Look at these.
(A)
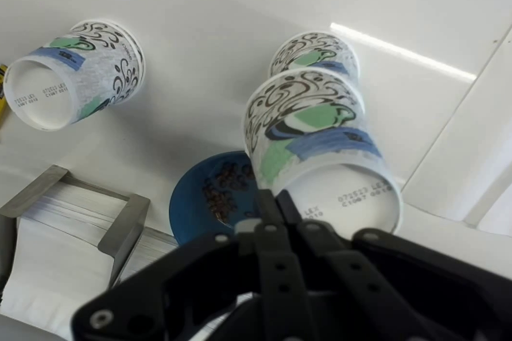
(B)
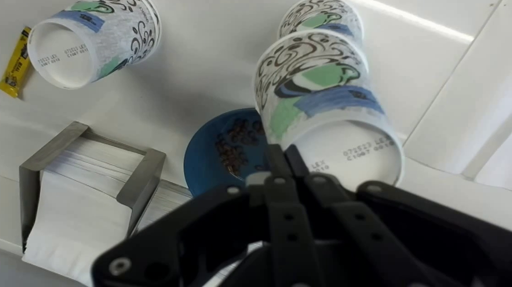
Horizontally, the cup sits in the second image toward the left.
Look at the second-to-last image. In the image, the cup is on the left.
